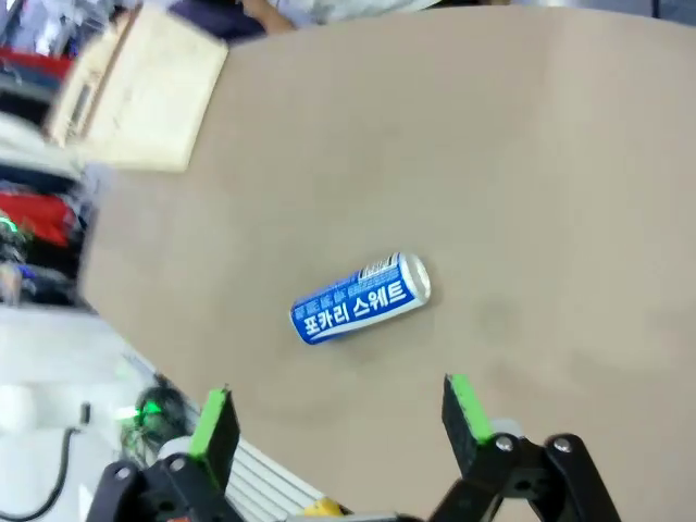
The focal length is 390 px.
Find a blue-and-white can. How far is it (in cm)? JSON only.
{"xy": [389, 287], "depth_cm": 33.1}
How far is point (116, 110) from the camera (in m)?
0.48
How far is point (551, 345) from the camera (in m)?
0.30
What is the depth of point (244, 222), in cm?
51.6
